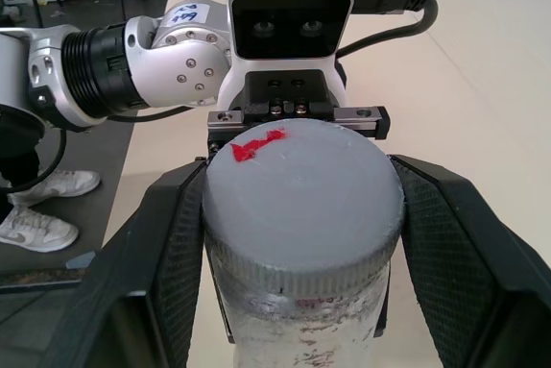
Input: How much jaw opening does the grey ribbed lid at (304, 216) require?
A: 15.5 centimeters
B: 8.4 centimeters
C: 4.5 centimeters
Output: C
Input: Report the depth value at the grey ribbed lid at (304, 216).
A: 8.3 centimeters
B: 15.2 centimeters
Output: A
